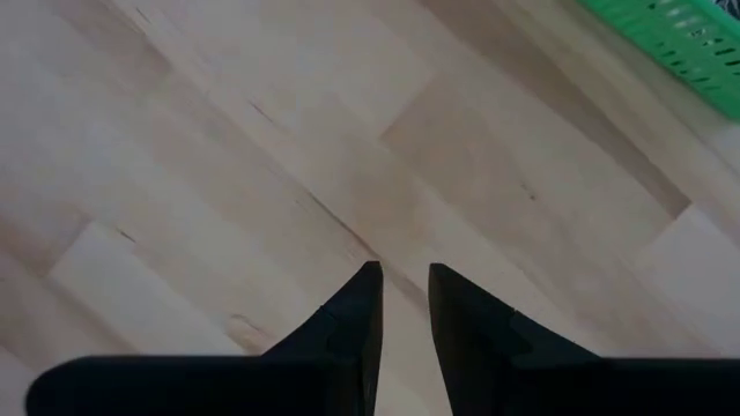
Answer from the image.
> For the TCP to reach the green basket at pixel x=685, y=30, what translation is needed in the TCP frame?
Right 12.4 centimetres; up 7.2 centimetres; forward 8.3 centimetres.
